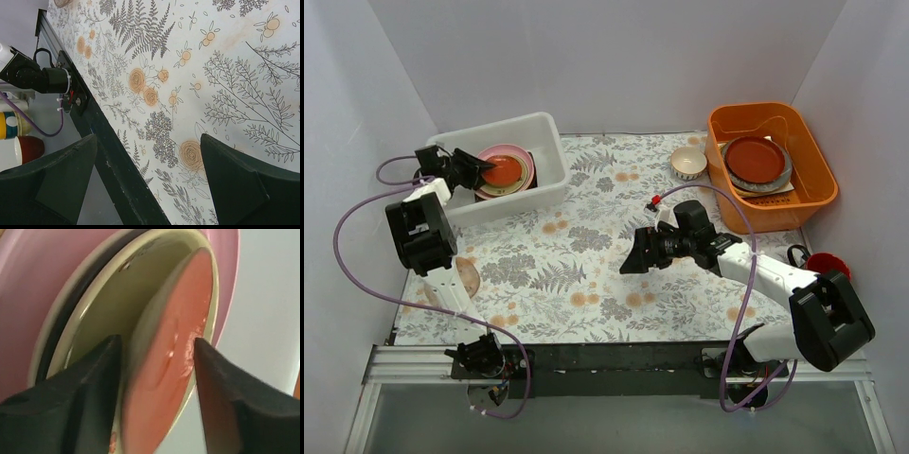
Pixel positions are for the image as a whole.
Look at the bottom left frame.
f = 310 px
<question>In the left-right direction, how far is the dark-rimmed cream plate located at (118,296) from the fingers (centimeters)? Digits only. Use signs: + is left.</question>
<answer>1.5</answer>
